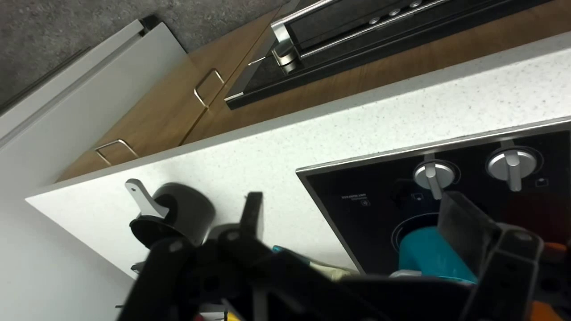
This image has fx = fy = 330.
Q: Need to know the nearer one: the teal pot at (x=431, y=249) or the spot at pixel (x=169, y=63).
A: the teal pot at (x=431, y=249)
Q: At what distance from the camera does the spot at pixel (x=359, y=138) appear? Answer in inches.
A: 15.0 inches
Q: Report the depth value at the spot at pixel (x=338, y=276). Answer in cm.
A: 58.8 centimetres
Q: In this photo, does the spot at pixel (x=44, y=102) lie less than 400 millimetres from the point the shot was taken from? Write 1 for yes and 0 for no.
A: 0
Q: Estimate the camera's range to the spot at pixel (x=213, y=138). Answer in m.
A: 0.465 metres
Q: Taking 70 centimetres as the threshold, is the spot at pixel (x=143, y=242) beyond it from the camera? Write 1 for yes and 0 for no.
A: 0
